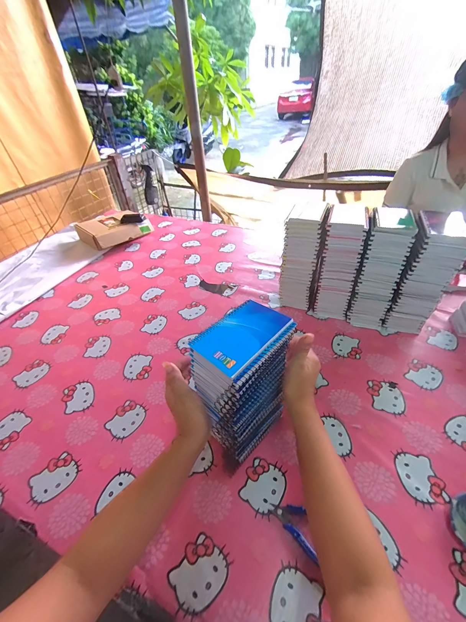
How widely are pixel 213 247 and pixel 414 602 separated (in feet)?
3.592

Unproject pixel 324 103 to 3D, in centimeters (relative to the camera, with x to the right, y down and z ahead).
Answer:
(49.1, -111.0, 140.5)

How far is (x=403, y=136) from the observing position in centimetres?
138.3

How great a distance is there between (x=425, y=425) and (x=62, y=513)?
707 mm

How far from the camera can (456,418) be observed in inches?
21.49

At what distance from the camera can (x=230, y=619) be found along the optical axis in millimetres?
357

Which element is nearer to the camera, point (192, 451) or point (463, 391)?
point (192, 451)

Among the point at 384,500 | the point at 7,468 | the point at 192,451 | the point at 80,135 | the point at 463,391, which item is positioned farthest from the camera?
the point at 80,135

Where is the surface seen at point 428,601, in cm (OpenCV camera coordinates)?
(26.9, 40.0, 36.2)

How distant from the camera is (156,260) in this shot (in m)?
1.098

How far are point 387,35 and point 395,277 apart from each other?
136.7cm

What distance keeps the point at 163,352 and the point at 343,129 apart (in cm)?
153.2

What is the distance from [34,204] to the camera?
4.149 feet

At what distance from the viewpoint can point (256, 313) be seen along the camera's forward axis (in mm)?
399

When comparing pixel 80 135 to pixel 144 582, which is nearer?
pixel 144 582

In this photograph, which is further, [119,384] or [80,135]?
[80,135]

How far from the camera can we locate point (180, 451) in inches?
14.60

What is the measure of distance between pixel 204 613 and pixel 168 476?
196 millimetres

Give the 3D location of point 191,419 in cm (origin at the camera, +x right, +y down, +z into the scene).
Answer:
(-6.0, 15.7, 38.0)

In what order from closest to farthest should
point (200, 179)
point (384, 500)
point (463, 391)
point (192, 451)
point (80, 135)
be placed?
point (192, 451) → point (384, 500) → point (463, 391) → point (200, 179) → point (80, 135)

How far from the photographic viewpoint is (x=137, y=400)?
2.017 ft

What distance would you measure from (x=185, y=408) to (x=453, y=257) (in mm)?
631

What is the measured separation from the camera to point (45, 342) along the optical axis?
781mm
